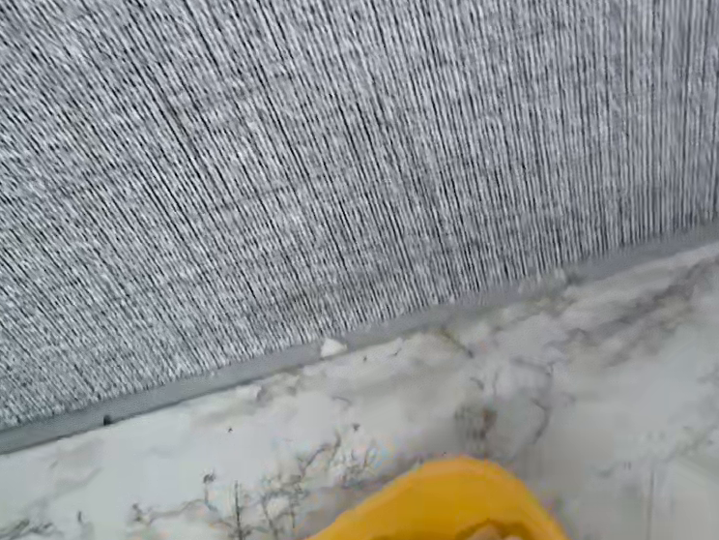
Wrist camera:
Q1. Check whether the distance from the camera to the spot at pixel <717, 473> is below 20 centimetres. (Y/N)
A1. N

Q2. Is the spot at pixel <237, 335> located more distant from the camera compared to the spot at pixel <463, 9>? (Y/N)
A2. Y

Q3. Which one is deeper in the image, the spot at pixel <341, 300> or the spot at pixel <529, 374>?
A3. spot at pixel <341, 300>

